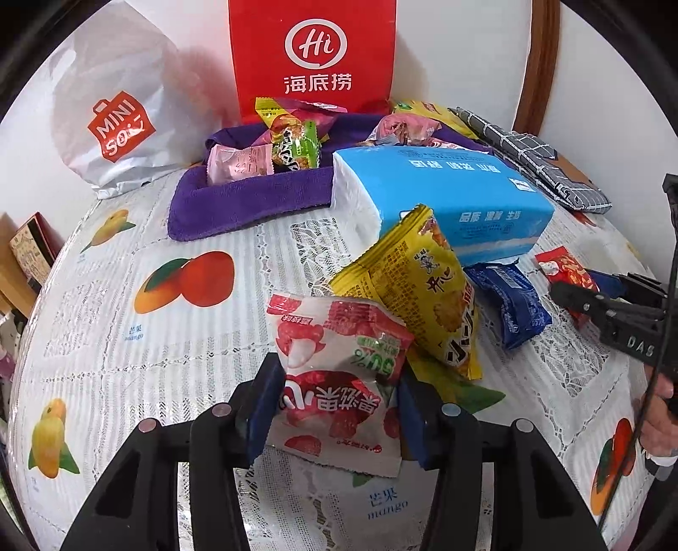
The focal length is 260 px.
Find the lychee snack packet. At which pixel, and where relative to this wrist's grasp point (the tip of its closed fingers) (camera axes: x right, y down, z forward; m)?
(339, 372), offset (0.002, -0.007, -0.040)

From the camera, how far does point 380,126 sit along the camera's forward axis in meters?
0.259

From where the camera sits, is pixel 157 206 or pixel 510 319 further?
pixel 157 206

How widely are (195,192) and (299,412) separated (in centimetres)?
17.4

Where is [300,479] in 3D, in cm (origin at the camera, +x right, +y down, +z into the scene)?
(-1.4, 7.6, 8.7)

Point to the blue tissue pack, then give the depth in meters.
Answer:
(440,198), 0.122 meters

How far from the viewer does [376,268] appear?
0.382 ft

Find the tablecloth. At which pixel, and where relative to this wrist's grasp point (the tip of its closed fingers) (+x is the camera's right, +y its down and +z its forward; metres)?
(128, 352), offset (-0.131, 0.002, -0.006)

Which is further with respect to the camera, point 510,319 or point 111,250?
point 111,250

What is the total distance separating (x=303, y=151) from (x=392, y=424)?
0.220 meters

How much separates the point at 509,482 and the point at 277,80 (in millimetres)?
427

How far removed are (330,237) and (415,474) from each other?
0.518 feet

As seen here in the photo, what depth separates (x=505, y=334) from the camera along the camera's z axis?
0.121 meters

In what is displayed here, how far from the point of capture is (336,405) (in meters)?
0.090

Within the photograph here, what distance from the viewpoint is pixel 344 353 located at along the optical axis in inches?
3.60

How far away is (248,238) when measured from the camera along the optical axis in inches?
7.40

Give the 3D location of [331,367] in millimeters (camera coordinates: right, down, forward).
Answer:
(-1, 26, 91)

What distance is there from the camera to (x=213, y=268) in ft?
0.554

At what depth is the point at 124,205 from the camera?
246 millimetres

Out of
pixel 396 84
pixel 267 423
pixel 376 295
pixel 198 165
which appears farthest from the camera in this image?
pixel 396 84
